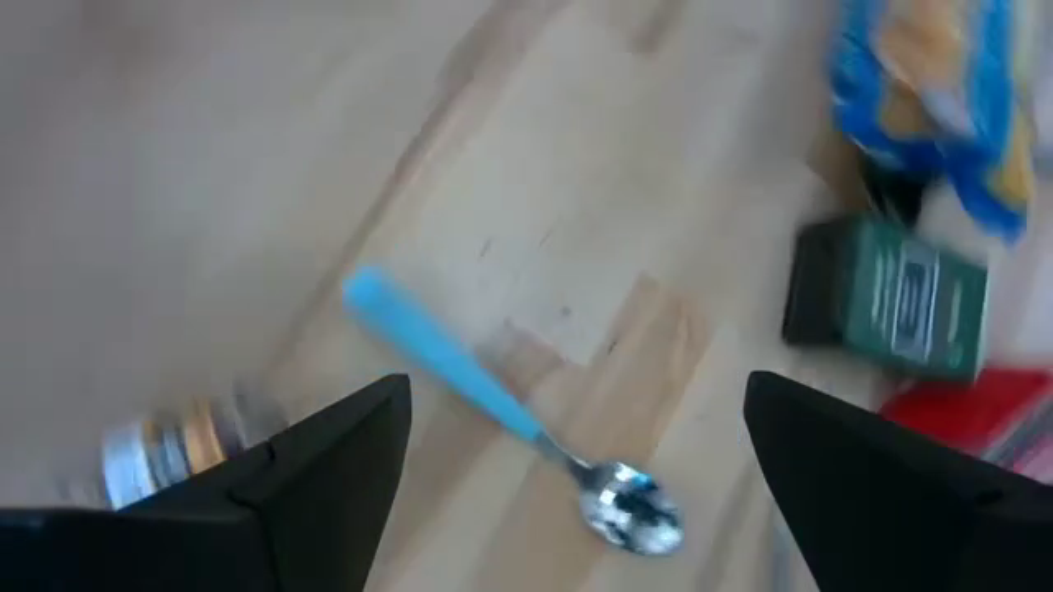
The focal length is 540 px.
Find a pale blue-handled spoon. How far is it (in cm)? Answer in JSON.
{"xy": [630, 512], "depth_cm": 21.0}
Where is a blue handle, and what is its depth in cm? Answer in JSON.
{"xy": [379, 303], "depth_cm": 18.1}
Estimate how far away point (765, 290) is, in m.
0.240
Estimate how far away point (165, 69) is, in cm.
17.7
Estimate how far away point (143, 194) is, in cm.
17.3
